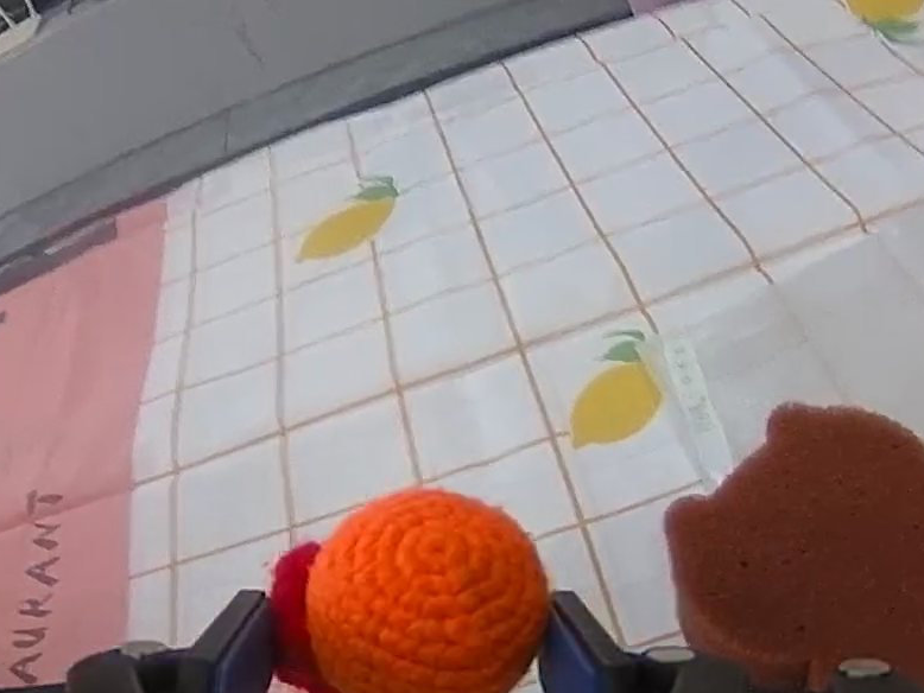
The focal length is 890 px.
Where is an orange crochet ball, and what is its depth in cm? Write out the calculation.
Pixel: (425, 599)
Edge pixels: (315, 564), (534, 651)
Size in pixels = √((534 − 315)² + (651 − 564)²) = 236 px
Physical size ≈ 3.5 cm
Depth = focal length × physical size ÷ size in pixels = 890 × 3.5 ÷ 236 = 13.2 cm
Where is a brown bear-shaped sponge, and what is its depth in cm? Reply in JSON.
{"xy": [835, 546], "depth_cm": 19.3}
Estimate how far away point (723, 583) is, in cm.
19.8
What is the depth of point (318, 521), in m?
0.315
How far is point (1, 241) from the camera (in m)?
1.627
